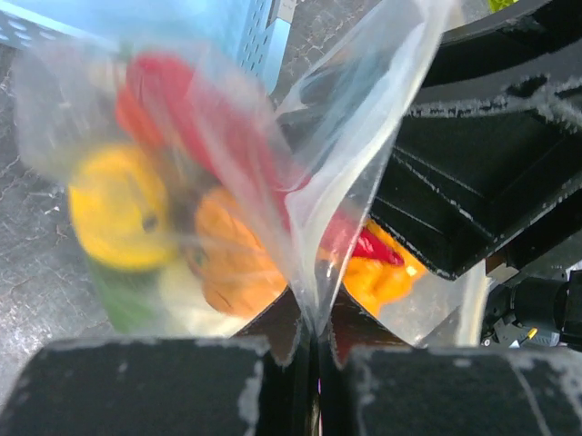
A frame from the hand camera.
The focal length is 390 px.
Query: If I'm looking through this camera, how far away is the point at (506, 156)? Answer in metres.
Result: 0.107 m.
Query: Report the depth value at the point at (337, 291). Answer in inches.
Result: About 4.3 in from the camera.
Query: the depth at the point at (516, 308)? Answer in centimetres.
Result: Maybe 47.1 cm.
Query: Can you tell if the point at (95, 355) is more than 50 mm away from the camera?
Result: no
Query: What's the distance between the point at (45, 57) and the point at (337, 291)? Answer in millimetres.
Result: My estimate is 286 mm.
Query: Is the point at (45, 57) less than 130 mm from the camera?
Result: no
